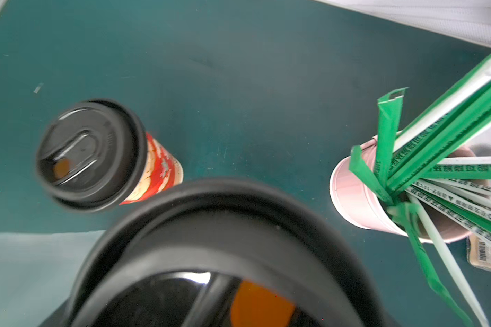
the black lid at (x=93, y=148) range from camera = 17 centimetres
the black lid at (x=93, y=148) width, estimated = 8 centimetres
